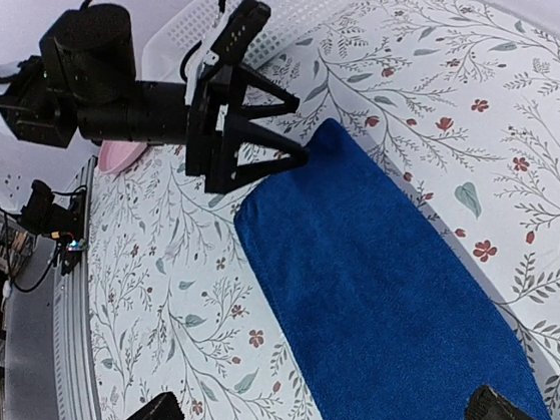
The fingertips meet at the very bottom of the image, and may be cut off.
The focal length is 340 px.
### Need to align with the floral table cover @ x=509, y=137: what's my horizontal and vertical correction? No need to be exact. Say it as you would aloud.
right by sixteen centimetres; up by six centimetres

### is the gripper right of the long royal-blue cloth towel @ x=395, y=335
no

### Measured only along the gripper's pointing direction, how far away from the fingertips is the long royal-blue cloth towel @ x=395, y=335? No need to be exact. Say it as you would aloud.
eleven centimetres

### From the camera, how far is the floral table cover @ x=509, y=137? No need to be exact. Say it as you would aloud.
twenty-five centimetres

